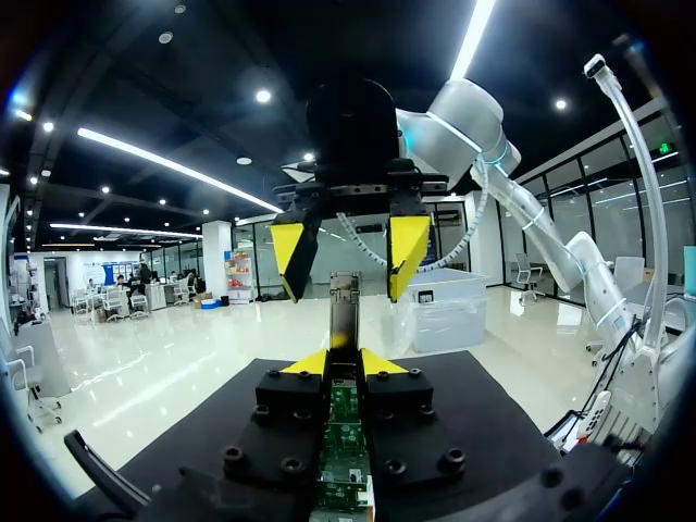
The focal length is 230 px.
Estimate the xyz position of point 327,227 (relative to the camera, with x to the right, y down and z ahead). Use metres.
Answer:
(-0.580, -0.952, 5.872)

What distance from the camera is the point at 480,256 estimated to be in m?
4.83

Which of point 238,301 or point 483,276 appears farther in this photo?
point 238,301

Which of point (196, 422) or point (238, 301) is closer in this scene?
point (196, 422)

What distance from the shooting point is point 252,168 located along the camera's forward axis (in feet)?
10.98

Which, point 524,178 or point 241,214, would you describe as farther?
point 241,214

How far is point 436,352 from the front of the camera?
86.16 inches

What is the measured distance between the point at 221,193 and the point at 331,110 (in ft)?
16.28

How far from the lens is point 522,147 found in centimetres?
266.2

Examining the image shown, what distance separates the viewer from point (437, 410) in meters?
0.37

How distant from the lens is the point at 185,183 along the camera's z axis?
3.23 m

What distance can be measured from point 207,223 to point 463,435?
6.85 meters

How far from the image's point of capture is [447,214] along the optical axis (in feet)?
17.57

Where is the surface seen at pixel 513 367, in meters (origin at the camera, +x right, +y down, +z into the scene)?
(1.534, 0.961, 1.581)

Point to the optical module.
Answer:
(345, 310)

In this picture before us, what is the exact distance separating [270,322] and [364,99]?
422.4 centimetres

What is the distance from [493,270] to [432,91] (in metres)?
4.42

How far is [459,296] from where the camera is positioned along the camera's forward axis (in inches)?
87.23
